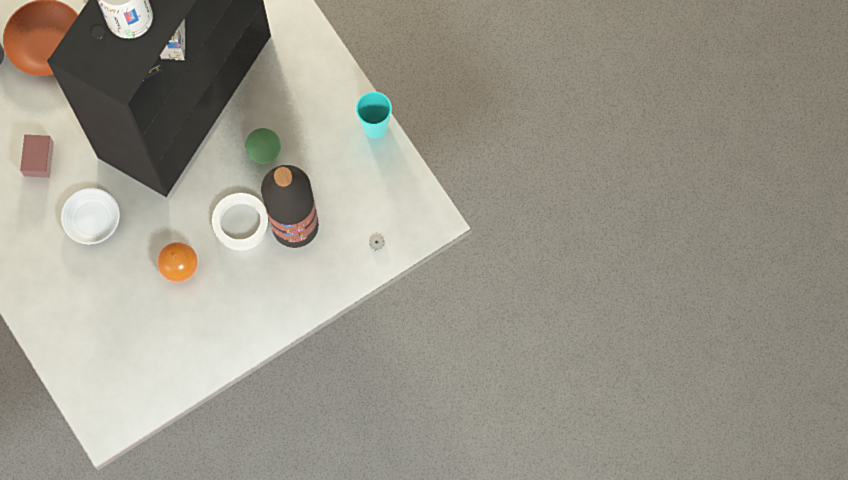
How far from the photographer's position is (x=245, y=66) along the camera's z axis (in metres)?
3.957

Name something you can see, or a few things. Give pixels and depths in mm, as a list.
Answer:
- cup [374, 113]: 3920 mm

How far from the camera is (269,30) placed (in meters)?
3.946

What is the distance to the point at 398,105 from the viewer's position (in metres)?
4.599

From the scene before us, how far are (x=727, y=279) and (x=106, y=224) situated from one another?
4.549 feet

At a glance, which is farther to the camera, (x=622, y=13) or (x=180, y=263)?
(x=622, y=13)

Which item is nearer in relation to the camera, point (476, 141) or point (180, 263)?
point (180, 263)

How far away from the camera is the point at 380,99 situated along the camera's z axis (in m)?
3.856

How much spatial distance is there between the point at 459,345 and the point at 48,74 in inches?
42.62

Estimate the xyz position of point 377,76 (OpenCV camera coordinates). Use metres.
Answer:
(-0.103, -0.361, 4.617)

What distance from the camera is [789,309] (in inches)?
175.92

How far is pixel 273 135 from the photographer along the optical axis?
3867 millimetres

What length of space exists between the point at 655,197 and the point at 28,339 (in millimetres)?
1444

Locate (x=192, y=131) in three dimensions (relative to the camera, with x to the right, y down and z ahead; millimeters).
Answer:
(-434, -204, 3923)

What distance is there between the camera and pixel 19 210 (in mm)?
3891

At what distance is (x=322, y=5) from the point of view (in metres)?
4.663

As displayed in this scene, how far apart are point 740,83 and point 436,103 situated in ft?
2.202
